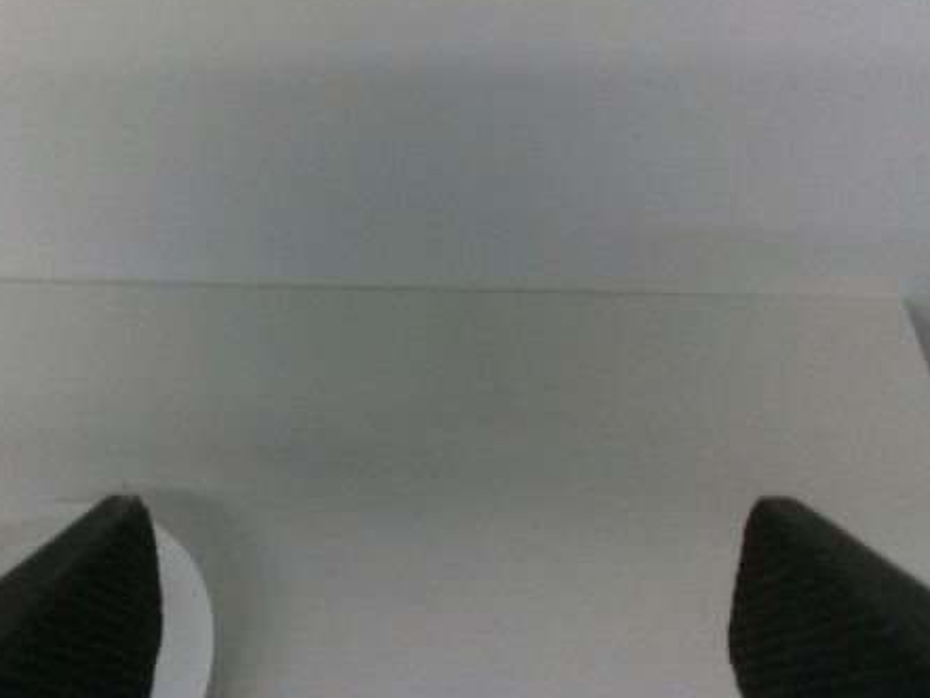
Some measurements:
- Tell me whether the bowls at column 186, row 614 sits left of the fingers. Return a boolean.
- true
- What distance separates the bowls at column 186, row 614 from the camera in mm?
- 504 millimeters
